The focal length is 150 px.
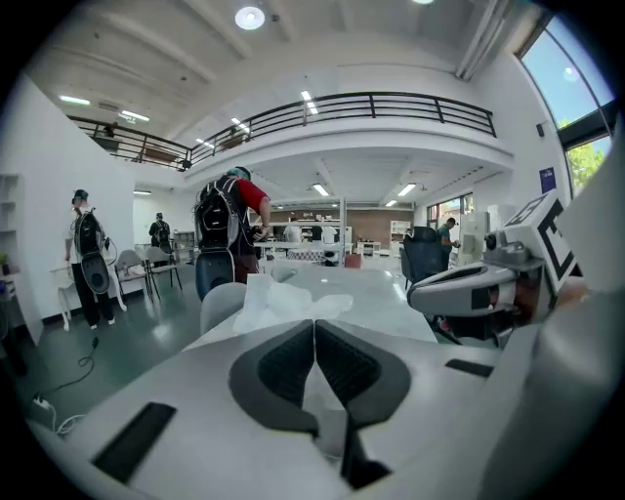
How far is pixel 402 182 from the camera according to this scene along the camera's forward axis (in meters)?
3.558

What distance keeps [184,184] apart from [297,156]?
11.845 feet

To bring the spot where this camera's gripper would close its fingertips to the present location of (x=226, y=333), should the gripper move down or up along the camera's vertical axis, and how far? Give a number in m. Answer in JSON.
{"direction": "down", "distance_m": 0.198}

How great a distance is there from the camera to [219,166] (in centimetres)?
280.2

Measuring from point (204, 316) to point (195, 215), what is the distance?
0.797 metres

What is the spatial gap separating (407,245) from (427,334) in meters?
1.190

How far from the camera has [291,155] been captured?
2294 mm

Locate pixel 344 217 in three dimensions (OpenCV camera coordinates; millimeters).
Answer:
(491, -511, 2228)

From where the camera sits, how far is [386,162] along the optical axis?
285.5cm

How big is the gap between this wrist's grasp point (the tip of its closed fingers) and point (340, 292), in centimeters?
63.4

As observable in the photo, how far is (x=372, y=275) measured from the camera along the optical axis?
37.58 inches

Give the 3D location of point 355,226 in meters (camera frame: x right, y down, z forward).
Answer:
(1.655, -0.920, 5.461)

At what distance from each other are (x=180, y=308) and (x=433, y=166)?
18.260 ft

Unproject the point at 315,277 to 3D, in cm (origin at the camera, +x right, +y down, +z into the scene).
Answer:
(2.2, 18.1, 94.9)

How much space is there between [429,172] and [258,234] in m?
4.059

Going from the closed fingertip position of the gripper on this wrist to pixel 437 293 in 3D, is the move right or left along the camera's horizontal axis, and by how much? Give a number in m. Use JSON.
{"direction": "right", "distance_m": 0.110}

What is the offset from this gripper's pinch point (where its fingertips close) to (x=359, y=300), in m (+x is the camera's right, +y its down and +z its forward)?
(0.202, 0.170, 0.509)

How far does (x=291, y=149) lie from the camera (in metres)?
2.241

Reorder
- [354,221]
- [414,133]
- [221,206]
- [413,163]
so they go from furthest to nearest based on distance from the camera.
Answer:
[354,221] > [413,163] > [414,133] > [221,206]

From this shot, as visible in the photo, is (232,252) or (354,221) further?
(354,221)

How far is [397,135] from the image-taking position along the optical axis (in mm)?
1720

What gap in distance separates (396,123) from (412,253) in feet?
6.518

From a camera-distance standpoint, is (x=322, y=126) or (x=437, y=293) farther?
(x=322, y=126)

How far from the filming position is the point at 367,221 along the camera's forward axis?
211.21 inches

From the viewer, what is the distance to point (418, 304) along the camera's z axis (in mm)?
129

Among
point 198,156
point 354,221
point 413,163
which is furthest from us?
point 354,221

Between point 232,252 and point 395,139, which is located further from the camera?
point 395,139
